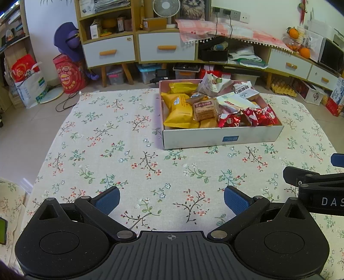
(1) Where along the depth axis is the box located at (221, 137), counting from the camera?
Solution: Maybe 27.9 cm.
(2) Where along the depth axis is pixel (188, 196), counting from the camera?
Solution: Maybe 23.6 cm.
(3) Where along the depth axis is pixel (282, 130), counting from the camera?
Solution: Maybe 33.0 cm.
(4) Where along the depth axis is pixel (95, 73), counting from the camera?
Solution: Maybe 103.9 cm.
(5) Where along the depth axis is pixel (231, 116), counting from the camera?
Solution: Maybe 26.3 cm.
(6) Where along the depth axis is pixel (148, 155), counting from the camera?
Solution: Maybe 28.8 cm.
